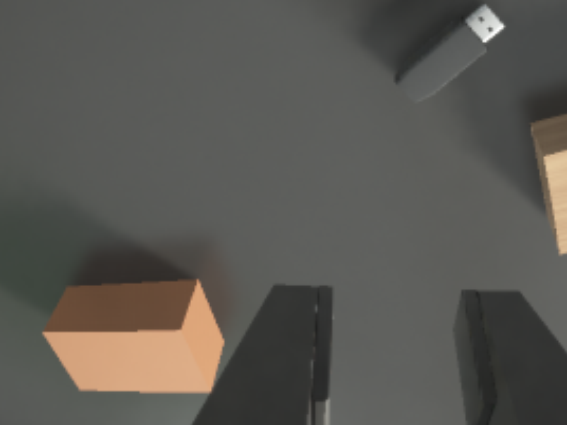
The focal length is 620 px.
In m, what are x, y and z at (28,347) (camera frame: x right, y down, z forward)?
(-0.115, 0.061, 0.261)

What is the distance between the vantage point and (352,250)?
201 millimetres

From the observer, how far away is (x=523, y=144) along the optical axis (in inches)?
6.68

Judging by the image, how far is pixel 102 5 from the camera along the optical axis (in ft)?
0.533

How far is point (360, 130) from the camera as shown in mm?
175

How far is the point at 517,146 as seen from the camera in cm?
17.0

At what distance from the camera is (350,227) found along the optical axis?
196 mm

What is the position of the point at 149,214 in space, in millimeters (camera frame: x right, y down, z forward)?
(-45, 1, 204)

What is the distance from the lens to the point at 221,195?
0.195m

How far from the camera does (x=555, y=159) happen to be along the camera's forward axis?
0.151 metres
